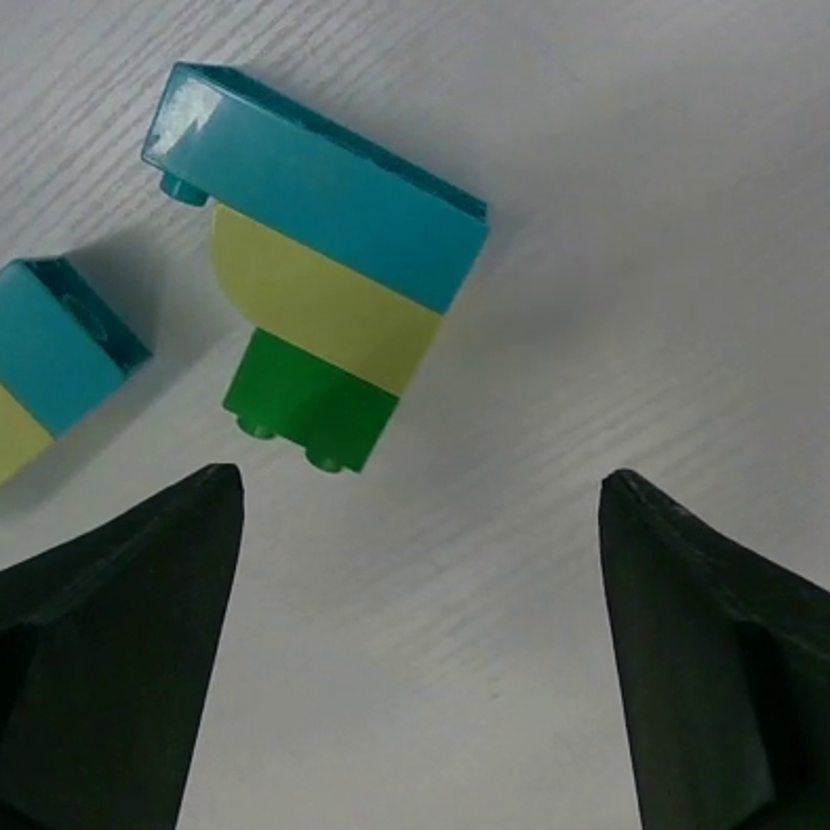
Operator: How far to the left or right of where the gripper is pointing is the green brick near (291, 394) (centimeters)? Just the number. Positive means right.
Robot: -2.5
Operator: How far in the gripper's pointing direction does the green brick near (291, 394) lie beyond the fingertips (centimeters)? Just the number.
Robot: 2.1
